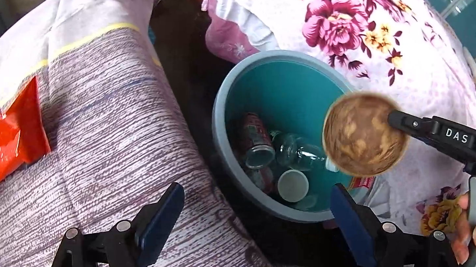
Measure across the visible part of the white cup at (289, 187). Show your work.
Actual size ≈ 5.9 cm
Endpoints: (278, 193), (307, 178)
Size in the image = √((307 − 278)² + (193 − 178)²) = 33 px
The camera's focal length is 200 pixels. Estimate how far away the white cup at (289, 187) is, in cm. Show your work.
Depth = focal length × actual size ÷ size in the image = 200 × 5.9 ÷ 33 = 35.8 cm
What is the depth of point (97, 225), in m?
0.096
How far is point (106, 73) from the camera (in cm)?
13.6
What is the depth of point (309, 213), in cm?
19.5
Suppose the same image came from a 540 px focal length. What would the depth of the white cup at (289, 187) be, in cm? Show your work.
Depth = focal length × actual size ÷ size in the image = 540 × 5.9 ÷ 33 = 96.5 cm
